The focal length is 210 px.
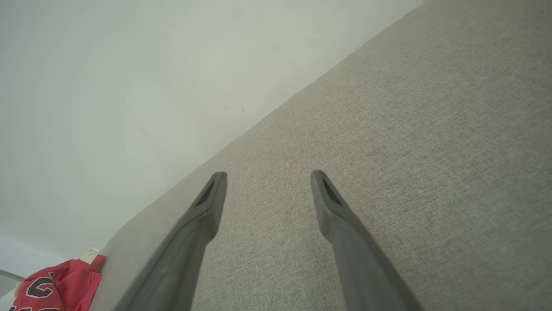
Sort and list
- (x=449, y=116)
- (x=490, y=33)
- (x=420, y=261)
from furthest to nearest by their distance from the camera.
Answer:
1. (x=490, y=33)
2. (x=449, y=116)
3. (x=420, y=261)

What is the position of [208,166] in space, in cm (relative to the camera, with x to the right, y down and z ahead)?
(-14.5, -1.1, 44.3)

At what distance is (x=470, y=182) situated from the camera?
0.139 m

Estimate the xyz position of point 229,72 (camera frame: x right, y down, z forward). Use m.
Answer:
(-0.122, -0.257, 0.540)

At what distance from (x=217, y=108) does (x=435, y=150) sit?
544 millimetres

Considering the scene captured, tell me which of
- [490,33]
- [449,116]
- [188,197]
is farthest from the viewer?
[188,197]

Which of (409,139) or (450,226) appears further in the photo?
(409,139)

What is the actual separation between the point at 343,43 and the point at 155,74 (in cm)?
48.0

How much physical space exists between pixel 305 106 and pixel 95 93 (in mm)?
584

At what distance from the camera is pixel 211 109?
595 mm

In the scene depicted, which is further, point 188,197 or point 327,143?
point 188,197

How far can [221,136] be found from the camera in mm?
645

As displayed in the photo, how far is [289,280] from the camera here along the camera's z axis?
6.94 inches

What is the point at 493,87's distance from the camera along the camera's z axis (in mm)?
168

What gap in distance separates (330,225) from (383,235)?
0.312 ft

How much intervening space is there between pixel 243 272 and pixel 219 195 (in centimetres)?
14.3

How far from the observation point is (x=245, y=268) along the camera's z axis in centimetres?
20.9

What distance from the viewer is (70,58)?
493 mm

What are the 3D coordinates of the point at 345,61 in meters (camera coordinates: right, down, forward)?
(0.126, -0.202, 0.382)

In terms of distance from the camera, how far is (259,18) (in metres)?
0.475

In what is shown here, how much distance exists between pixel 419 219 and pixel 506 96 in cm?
12.5

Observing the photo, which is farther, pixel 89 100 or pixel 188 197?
pixel 89 100

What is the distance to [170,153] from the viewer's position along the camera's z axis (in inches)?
26.37
